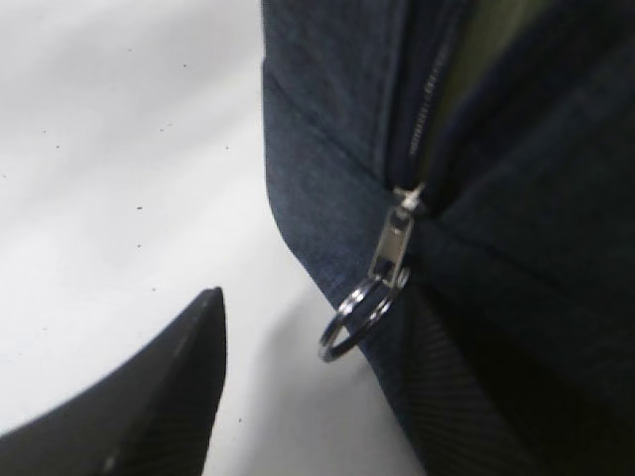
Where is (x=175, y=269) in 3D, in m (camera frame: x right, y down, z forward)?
(-0.055, 0.019, 0.186)

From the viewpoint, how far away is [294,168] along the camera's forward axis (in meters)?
0.112

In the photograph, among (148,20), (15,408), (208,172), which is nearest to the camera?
(15,408)

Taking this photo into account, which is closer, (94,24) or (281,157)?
(281,157)

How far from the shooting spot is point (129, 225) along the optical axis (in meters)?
0.201

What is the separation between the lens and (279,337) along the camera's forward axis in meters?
0.165

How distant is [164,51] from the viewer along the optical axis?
274 mm

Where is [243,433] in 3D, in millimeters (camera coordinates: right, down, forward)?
(-23, 64, 148)

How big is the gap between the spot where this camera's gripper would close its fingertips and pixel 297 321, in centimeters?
4.8

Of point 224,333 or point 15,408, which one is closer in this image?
point 224,333

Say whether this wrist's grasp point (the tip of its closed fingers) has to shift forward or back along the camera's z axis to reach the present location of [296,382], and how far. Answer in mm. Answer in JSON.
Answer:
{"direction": "forward", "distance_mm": 34}

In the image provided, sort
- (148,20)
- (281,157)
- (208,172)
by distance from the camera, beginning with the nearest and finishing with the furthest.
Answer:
(281,157) → (208,172) → (148,20)

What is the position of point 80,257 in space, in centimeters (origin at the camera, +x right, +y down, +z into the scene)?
(-9.4, 1.5, 19.4)

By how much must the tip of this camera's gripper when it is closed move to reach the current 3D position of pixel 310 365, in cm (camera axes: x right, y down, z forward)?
(-0.2, 2.2, 3.7)

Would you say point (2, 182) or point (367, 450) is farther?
point (2, 182)

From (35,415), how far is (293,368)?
84mm

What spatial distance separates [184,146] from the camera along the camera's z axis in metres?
0.227

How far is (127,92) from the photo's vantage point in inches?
10.01

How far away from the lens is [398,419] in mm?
142

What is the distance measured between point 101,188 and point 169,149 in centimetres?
3.4

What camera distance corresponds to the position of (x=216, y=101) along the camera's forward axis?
0.799 ft

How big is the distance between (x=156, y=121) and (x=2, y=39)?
0.469ft

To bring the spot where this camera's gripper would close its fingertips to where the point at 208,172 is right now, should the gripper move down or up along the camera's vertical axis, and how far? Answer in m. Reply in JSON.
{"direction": "up", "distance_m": 0.047}

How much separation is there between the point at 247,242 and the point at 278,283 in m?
0.023

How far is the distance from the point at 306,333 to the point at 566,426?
106 millimetres

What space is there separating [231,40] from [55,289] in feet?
0.536

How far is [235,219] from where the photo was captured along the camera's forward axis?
0.198 meters
